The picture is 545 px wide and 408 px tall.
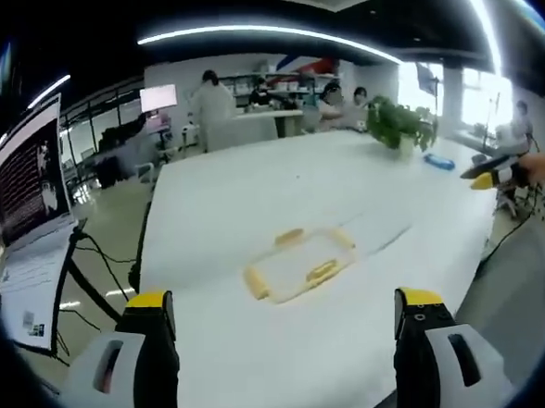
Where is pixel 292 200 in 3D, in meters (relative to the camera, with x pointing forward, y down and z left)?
(0.530, -0.010, -0.054)

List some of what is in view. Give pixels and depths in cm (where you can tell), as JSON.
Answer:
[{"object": "white table", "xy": [352, 191], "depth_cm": 54.5}, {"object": "clear food container", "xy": [299, 265]}]

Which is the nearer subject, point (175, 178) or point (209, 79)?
point (175, 178)

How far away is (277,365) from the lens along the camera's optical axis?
0.184 metres

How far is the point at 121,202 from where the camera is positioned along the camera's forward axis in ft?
8.100

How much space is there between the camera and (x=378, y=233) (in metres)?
0.376

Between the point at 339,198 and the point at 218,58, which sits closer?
the point at 339,198

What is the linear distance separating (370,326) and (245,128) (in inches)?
46.42

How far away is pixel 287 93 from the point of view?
4.549m

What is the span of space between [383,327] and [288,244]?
0.772 ft

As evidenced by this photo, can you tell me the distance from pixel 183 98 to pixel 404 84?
235.96 inches

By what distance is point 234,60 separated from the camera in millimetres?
4160

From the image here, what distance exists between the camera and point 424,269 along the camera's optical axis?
26.6cm

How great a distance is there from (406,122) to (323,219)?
2.227ft

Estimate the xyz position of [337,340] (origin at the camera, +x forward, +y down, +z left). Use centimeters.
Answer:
(20.4, 18.2, -8.3)

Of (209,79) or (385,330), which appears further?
(209,79)

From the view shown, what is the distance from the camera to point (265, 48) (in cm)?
403.6

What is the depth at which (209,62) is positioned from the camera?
3.936m
